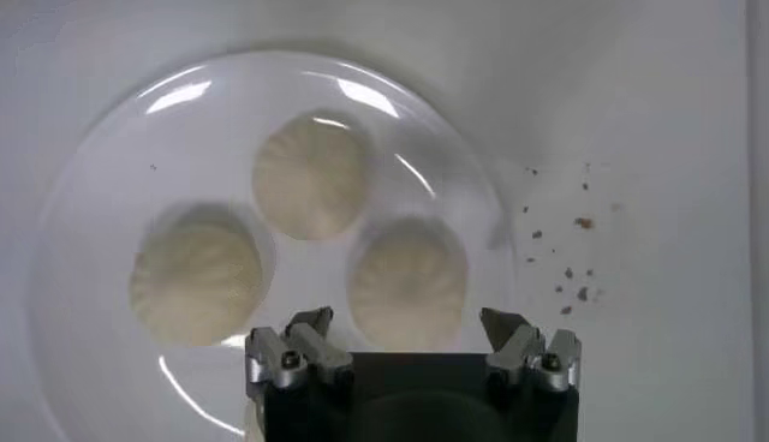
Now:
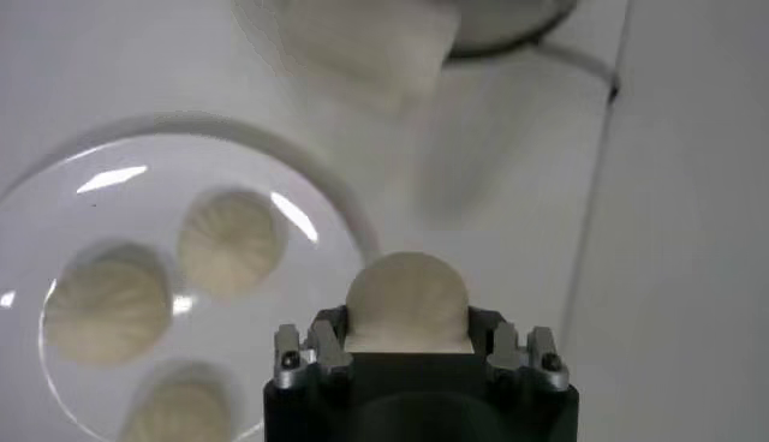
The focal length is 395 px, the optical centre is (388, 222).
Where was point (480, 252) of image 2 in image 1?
[659, 60]
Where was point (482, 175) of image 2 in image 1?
out of view
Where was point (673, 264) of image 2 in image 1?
out of view
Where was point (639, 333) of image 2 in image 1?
out of view
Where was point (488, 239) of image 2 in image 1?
[664, 38]
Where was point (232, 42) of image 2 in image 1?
out of view
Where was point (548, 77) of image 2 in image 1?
out of view
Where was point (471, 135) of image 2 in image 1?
out of view
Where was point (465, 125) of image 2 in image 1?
out of view
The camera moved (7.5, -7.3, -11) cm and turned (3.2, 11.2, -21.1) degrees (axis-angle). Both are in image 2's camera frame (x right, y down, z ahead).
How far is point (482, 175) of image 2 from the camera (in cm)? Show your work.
In image 1: out of view, so can't triangulate
Depth by eye ≈ 47.0 cm
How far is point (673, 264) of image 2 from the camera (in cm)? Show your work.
In image 1: out of view, so can't triangulate
Depth by eye ≈ 39.9 cm
